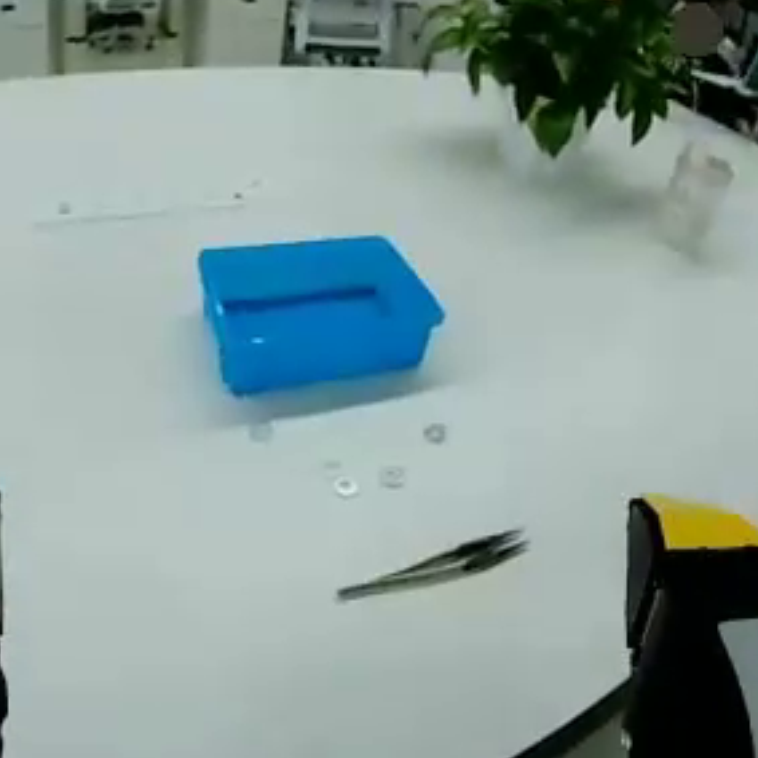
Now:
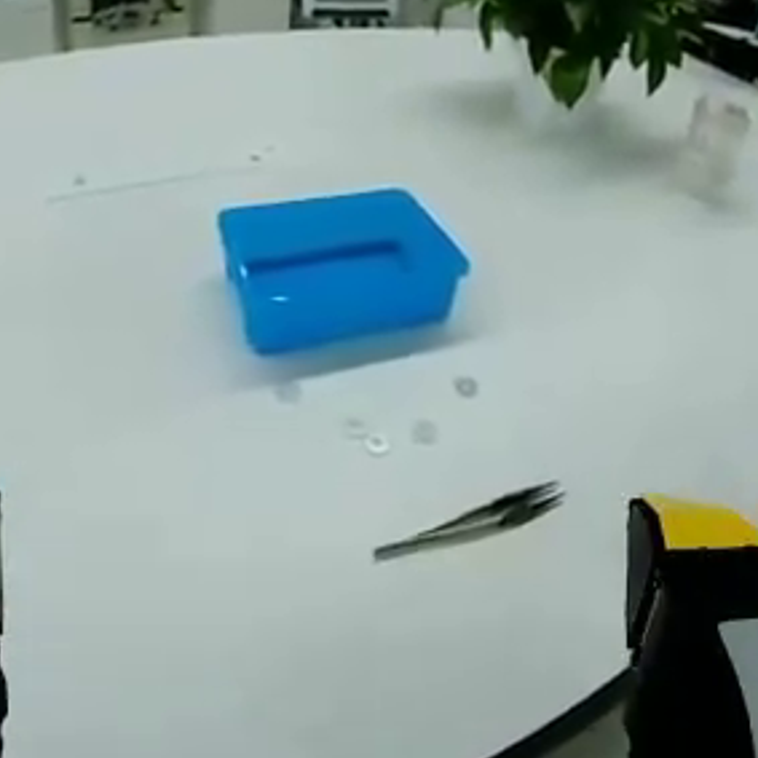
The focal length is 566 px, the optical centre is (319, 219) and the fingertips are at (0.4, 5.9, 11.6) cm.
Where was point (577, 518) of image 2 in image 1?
[543, 561]
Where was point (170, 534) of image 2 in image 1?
[145, 565]
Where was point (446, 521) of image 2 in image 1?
[410, 565]
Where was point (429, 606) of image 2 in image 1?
[396, 645]
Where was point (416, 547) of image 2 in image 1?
[382, 589]
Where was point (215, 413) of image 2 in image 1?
[193, 450]
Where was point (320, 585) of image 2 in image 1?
[293, 621]
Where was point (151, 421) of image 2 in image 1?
[128, 454]
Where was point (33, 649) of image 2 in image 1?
[28, 661]
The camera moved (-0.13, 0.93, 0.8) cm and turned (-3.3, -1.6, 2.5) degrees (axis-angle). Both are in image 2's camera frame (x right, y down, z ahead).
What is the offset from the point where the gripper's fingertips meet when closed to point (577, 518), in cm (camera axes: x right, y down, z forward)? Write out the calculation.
Same point in image 1: (543, 561)
Lens distortion: too large to triangulate
Depth ≈ 28.4 cm
Right of the camera ≈ 15.7 cm
Down from the camera ≈ 18.2 cm
Offset = (right, down, depth) - fingertips = (15.7, 18.2, 28.4) - (0.4, 5.9, 11.6) = (15.3, 12.3, 16.8) cm
Is that point where the fingertips would close? no
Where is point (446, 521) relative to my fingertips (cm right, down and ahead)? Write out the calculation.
Same point in image 1: (410, 565)
Lens distortion: too large to triangulate
Depth ≈ 28.7 cm
Right of the camera ≈ 7.3 cm
Down from the camera ≈ 17.4 cm
Offset = (right, down, depth) - fingertips = (7.3, 17.4, 28.7) - (0.4, 5.9, 11.6) = (6.9, 11.5, 17.1) cm
Is that point where the fingertips would close? no
